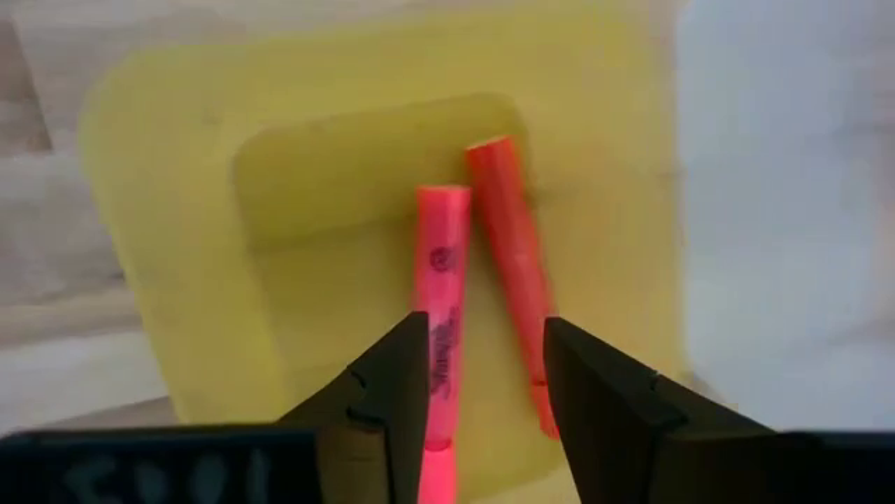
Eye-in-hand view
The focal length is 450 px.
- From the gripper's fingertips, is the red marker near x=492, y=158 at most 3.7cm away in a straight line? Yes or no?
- No.
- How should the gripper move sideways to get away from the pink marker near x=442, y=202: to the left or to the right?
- Right.
